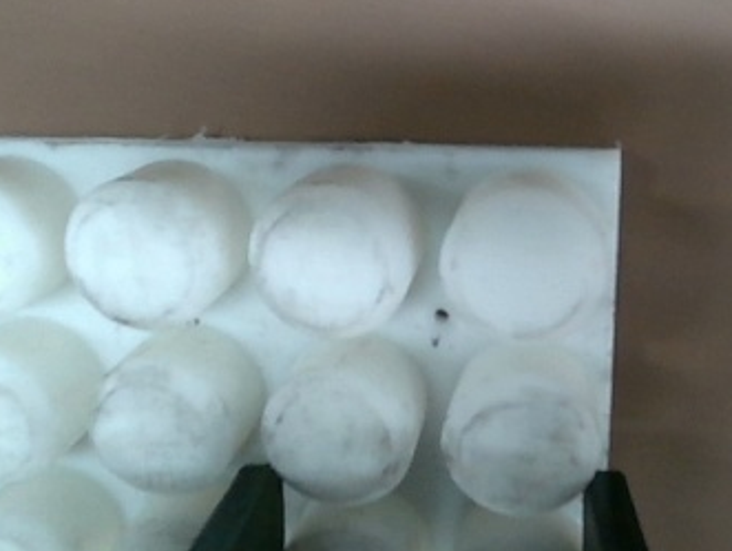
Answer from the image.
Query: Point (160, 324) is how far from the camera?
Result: 14.9 centimeters
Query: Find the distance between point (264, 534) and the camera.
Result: 15.2 centimeters
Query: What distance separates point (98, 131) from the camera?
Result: 17.4 centimeters
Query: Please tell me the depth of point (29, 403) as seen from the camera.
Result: 15.7 centimeters
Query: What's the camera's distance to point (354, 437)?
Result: 14.2 centimeters
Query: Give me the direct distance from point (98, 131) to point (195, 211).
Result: 4.4 centimeters
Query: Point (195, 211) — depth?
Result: 14.2 centimeters
